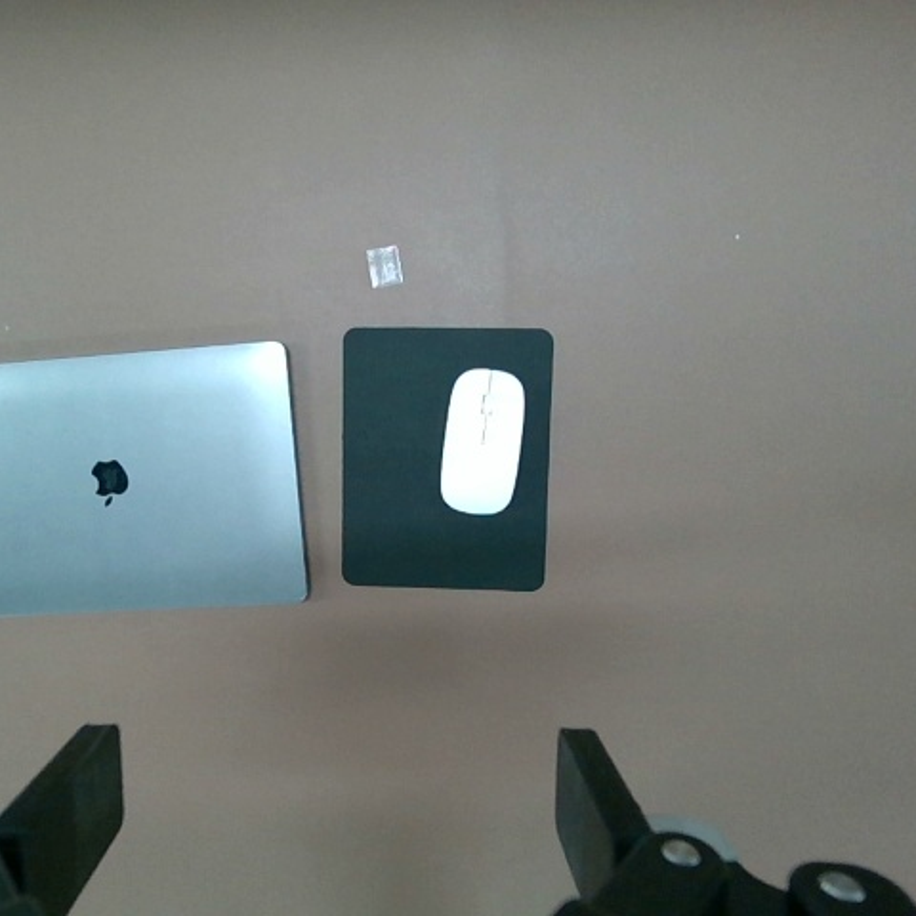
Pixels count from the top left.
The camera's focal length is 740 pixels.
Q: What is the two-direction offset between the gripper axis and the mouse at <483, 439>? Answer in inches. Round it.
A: Right by 3 in and up by 2 in
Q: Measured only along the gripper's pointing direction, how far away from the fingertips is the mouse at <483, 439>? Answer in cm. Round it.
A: 43 cm
